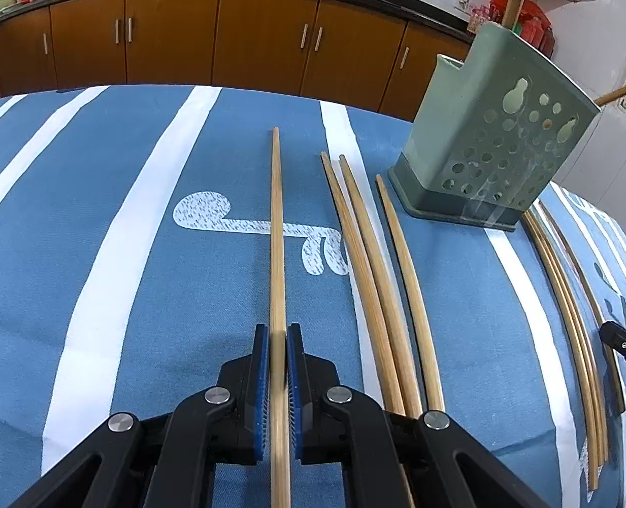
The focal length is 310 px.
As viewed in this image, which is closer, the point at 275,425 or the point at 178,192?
the point at 275,425

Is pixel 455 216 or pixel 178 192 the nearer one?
pixel 178 192

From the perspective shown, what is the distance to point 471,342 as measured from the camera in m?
0.155

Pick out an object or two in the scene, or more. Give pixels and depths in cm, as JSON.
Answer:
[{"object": "green perforated utensil holder", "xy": [492, 140], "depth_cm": 16.9}, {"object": "bamboo chopstick", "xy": [276, 241], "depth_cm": 16.1}, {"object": "worktop", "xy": [25, 241], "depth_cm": 12.1}]

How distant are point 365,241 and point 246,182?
0.272 feet

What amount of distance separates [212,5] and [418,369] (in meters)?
1.298

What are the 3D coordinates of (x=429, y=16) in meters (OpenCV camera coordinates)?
(0.749, -1.405, 1.384)

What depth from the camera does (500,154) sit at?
17.8 cm

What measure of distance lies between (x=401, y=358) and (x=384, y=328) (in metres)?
0.017

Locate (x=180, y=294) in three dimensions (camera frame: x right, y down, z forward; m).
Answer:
(-0.059, 0.019, 0.132)

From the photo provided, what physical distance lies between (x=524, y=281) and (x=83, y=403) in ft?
0.931

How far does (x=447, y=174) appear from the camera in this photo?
0.626 feet

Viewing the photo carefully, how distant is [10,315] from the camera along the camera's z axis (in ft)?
0.311

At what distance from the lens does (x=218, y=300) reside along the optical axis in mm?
136

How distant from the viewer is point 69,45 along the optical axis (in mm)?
790

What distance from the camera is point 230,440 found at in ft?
0.208

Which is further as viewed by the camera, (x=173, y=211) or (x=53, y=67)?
(x=53, y=67)

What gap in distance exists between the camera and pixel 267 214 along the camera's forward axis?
18.0cm
